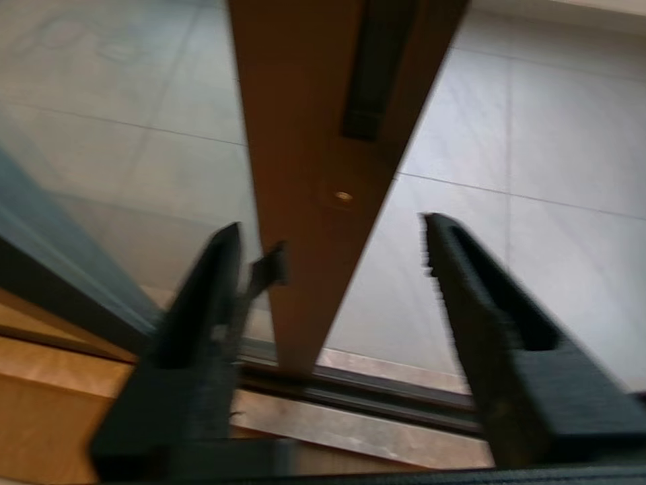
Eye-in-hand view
[request] Pixel column 558, row 302 or pixel column 586, row 44: which one is farther away from the camera?
[reply] Pixel column 586, row 44.
[request] Pixel column 307, row 403 or pixel column 538, row 198: which one is farther away from the camera?
[reply] Pixel column 538, row 198.
[request] Pixel column 426, row 431 or pixel column 426, row 157: which one is farther away from the camera?
[reply] Pixel column 426, row 157.
[request] Judging from the image, how far is pixel column 538, row 198 from pixel column 307, row 403?
[reply] Approx. 3.1 feet.
[request] Tell me how far into the scene pixel column 586, row 60 sits, measured from the camera.
[reply] Approx. 5.2 feet.
[request] Tell me the distance between pixel column 586, row 60 and pixel column 558, row 302.
[reply] Approx. 3.0 feet.
[request] Length of the straight line joining pixel column 586, row 44 and pixel column 426, row 431?
[reply] Approx. 4.9 feet.
